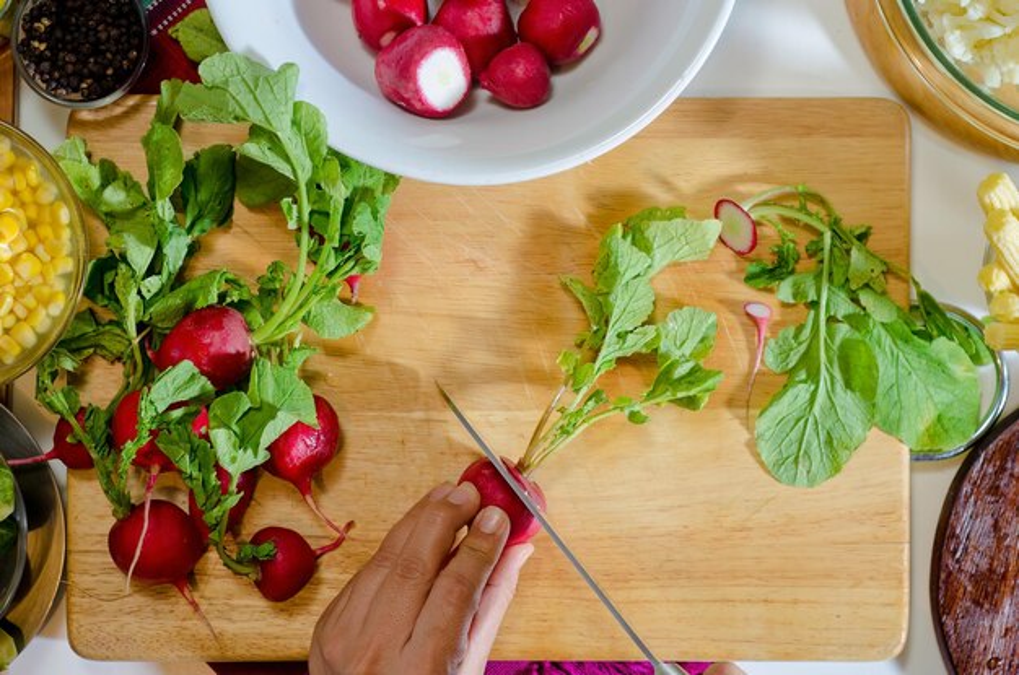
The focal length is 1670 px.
Q1. depth of the green leaf located at 819,410
Measure in inches.
A1. About 29.9 in

Q2. Depth reading at the sliced radish round located at 424,72, in inches?
A2. About 28.1 in

Q3. Can you measure the red radish located at 306,452 to the sliced radish round located at 424,72, in inches?
A3. About 7.1 in

Q4. From the camera, how far is the bunch of radish leaves located at 165,288, in inches?
A4. About 30.2 in

Q5. Please report the distance between the lens and the spot at pixel 498,122. Measure in inches.
A5. About 28.5 in

Q6. Depth estimate for the red radish located at 306,452, please. Measure in inches.
A6. About 30.0 in

Q7. what depth is the spot at pixel 777,25 at
Measure in inches.
A7. About 31.5 in

Q8. If I'm looking through this camera, how far away is the wooden cutting board, in inches?
A8. About 31.0 in

